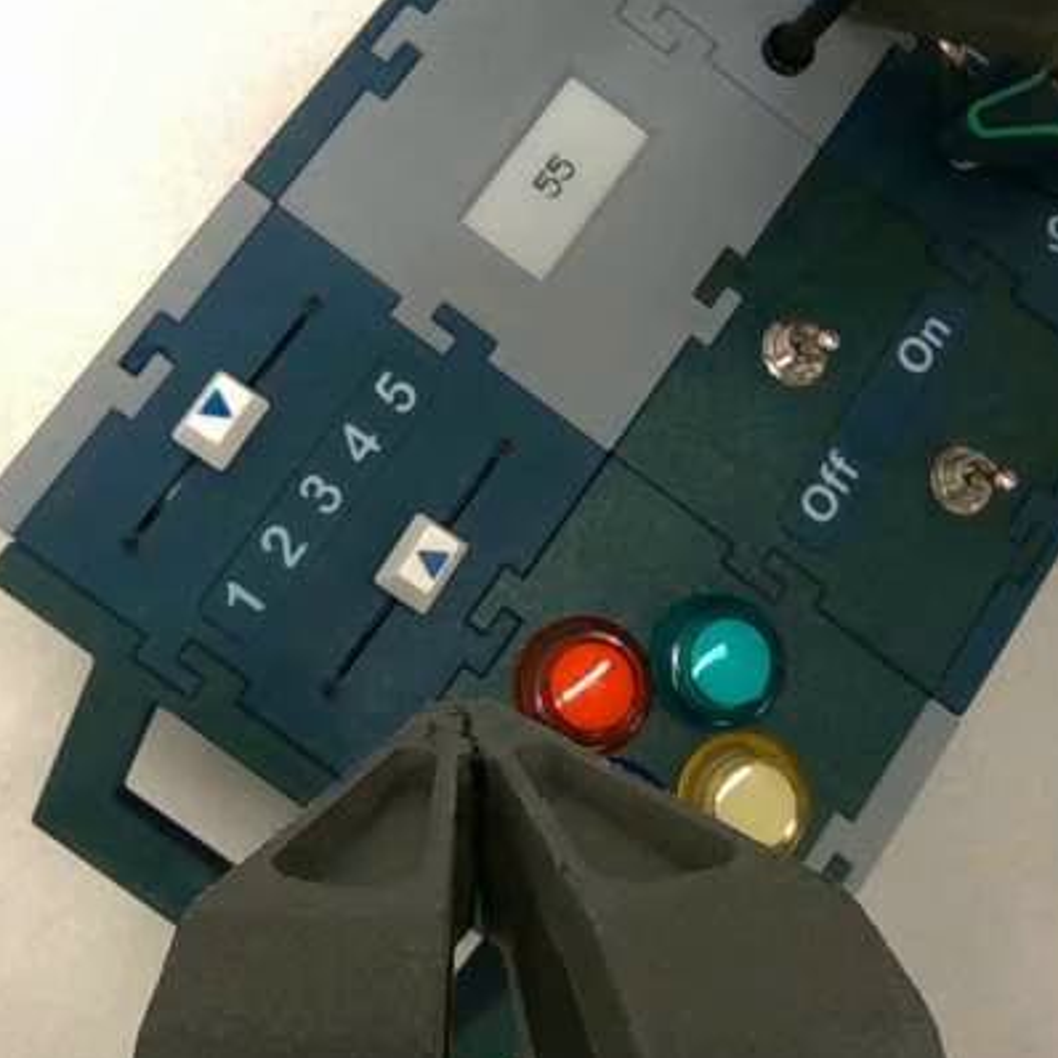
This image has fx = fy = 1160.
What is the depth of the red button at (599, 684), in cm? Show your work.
True size: about 3.1 cm
Endpoints: (527, 648), (648, 709)
Size in the image = sqrt((648 - 527)^2 + (709 - 648)^2) = 136 px
Depth = focal length * true size / size in the image = 1160 * 3.1 / 136 = 26.4 cm
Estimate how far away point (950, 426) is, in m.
0.29
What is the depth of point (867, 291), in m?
0.29
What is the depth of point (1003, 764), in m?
0.38
